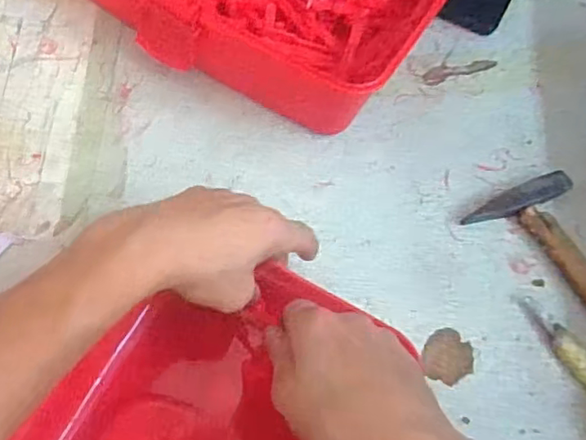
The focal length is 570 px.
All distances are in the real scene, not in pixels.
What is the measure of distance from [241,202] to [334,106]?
7.13 inches

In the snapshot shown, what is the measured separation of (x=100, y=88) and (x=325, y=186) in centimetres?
22.0

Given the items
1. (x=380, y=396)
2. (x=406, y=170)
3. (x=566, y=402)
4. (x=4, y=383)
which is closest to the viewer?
(x=4, y=383)

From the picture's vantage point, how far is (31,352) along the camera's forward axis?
0.27 meters

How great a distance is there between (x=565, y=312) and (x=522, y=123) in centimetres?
17.0

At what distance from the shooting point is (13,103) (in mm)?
471

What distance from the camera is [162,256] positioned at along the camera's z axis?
302 mm

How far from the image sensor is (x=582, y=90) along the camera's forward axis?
57.6cm

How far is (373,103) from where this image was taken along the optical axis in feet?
1.76

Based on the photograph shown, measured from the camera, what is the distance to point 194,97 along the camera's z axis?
0.51m

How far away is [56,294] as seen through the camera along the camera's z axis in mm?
273

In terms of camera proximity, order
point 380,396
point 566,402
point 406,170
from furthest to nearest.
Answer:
point 406,170 → point 566,402 → point 380,396

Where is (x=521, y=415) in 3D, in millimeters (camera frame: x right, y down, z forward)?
(153, 136, 456)

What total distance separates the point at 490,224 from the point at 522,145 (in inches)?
3.39

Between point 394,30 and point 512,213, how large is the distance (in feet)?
0.58

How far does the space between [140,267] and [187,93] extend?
0.26 metres

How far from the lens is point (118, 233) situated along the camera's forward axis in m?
0.29

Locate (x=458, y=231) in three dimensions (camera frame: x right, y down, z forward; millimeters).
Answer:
(126, 7, 501)

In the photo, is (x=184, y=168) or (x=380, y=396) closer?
(x=380, y=396)

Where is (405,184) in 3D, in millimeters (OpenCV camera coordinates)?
(89, -32, 513)

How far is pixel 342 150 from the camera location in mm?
510

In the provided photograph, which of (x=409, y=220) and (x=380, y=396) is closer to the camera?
(x=380, y=396)

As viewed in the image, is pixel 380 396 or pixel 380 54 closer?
pixel 380 396
